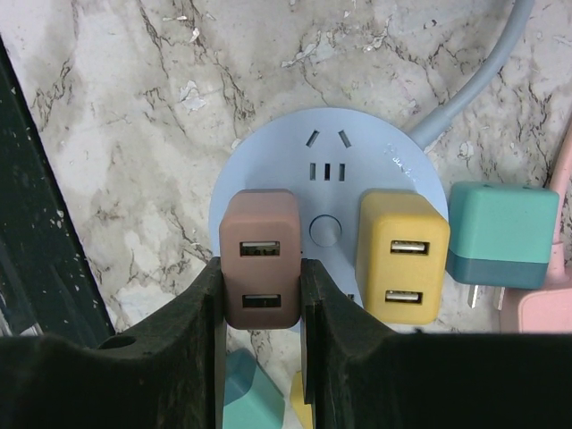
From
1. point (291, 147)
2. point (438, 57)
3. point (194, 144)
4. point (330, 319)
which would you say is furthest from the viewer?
point (194, 144)

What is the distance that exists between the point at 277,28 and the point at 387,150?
0.266ft

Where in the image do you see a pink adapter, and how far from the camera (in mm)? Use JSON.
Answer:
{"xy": [560, 308], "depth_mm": 175}

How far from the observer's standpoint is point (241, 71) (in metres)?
0.19

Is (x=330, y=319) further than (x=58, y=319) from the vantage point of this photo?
No

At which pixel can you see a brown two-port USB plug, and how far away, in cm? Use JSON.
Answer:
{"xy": [259, 259], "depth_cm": 12.2}

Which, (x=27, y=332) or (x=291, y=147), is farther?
(x=27, y=332)

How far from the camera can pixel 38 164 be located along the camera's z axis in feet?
0.70

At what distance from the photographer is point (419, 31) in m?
0.18

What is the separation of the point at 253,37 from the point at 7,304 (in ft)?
0.70

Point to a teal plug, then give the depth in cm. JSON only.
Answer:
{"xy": [502, 234], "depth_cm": 17.0}

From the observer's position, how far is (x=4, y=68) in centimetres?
20.1

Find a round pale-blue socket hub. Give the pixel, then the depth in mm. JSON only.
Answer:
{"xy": [328, 147], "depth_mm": 158}

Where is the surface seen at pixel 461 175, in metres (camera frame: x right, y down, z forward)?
(0.087, -0.019, 0.191)

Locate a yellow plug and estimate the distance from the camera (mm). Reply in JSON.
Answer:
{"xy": [401, 255], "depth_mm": 122}

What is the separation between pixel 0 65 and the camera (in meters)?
0.20

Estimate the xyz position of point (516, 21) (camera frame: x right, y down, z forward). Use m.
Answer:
(0.100, -0.084, 0.168)

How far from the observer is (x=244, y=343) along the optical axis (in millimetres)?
227

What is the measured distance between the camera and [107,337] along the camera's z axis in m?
0.24

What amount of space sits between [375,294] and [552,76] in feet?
0.45

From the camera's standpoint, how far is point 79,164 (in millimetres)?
209
